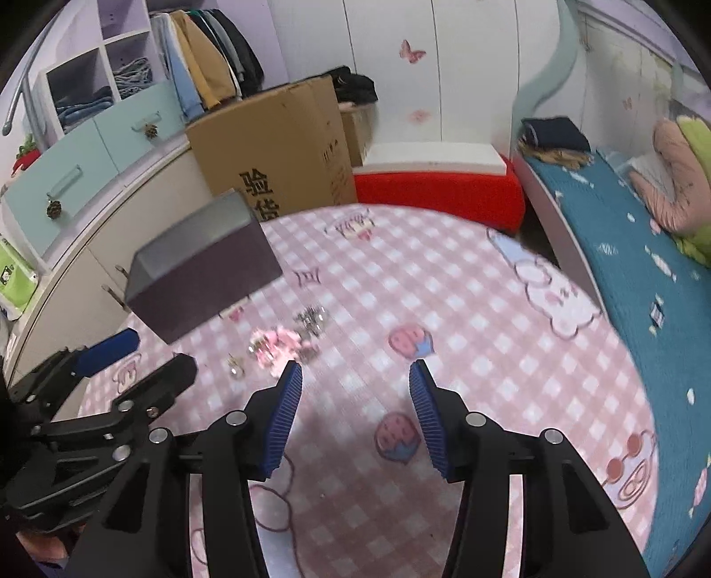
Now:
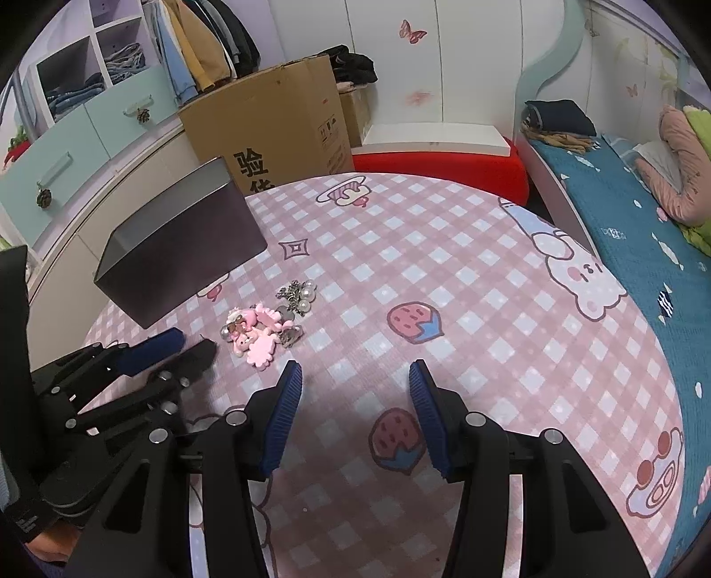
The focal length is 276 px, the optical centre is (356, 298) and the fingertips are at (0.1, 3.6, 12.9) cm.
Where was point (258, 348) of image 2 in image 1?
[280, 364]
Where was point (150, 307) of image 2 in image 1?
[175, 325]
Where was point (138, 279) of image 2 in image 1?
[164, 299]
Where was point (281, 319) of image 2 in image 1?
[299, 339]
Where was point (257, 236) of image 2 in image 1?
[274, 265]
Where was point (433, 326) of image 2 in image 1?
[426, 345]
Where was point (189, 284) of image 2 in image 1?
[212, 306]
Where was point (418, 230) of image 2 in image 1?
[414, 262]
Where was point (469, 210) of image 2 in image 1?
[460, 243]
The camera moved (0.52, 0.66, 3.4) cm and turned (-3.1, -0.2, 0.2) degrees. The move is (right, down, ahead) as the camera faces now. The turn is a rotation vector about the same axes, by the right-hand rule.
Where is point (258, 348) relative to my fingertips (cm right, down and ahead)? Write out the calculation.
Same point in image 1: (280, 364)
Lens distortion: too large to triangulate
Depth by eye ≈ 15.3 cm
Right of the camera ≈ -5.8 cm
Down from the camera ≈ 3.0 cm
From the fingertips = (right, down, depth) - fingertips = (-5.8, 3.0, 15.3) - (0.1, 3.6, 12.9) = (-5.9, -0.6, 2.4) cm
Between the fingers? no
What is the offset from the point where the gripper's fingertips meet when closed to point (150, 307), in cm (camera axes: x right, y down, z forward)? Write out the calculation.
Same point in image 1: (175, 325)
Lens distortion: too large to triangulate
Depth by eye ≈ 18.4 cm
Right of the camera ≈ -17.4 cm
Down from the camera ≈ 0.8 cm
From the fingertips = (right, down, depth) - fingertips = (-17.4, 0.8, 18.4) - (0.1, 3.6, 12.9) = (-17.5, -2.8, 5.5) cm
Between the fingers? no
